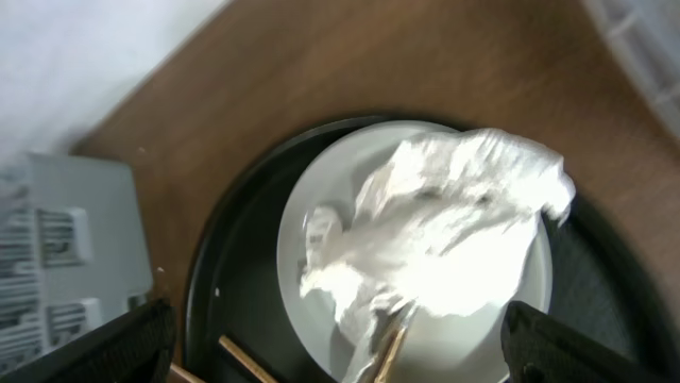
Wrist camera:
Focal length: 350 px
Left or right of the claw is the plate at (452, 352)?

right

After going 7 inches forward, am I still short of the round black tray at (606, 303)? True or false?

false

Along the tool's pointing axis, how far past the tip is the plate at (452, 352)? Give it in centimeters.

9.0

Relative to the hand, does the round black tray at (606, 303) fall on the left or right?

right

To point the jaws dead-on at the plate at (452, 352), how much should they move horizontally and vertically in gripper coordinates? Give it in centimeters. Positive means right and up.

[7.5, -12.0]

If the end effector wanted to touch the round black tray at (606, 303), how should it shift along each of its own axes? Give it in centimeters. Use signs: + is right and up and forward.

[14.9, -6.5, 7.6]

